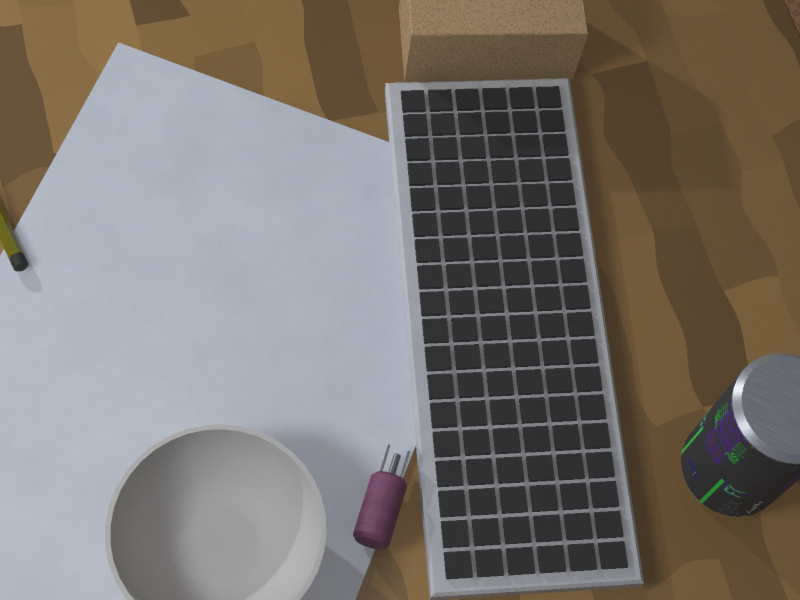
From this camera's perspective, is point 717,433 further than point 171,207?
No

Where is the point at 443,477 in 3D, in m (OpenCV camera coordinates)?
(0.027, 0.109, 0.882)

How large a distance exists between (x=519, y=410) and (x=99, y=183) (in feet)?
1.04

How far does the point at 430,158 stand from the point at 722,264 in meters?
0.21

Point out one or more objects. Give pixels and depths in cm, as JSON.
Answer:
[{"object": "charger", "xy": [381, 505], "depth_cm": 85.9}, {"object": "bowl", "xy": [216, 519], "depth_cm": 87.2}]

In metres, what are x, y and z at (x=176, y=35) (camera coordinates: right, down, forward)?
(-0.158, -0.187, 1.014)

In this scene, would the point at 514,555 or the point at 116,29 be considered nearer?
the point at 514,555

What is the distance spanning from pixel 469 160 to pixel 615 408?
0.20 m

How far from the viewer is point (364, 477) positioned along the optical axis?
894mm

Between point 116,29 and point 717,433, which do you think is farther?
point 116,29

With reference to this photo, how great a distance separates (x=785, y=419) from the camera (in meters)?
0.80

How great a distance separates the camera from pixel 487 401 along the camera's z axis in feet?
2.98

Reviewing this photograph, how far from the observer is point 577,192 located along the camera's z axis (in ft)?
3.19

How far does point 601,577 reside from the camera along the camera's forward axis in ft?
2.85

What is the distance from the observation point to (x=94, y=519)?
0.87 m

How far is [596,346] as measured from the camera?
3.035ft

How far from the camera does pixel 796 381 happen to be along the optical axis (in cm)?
81.1

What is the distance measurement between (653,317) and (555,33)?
202 mm
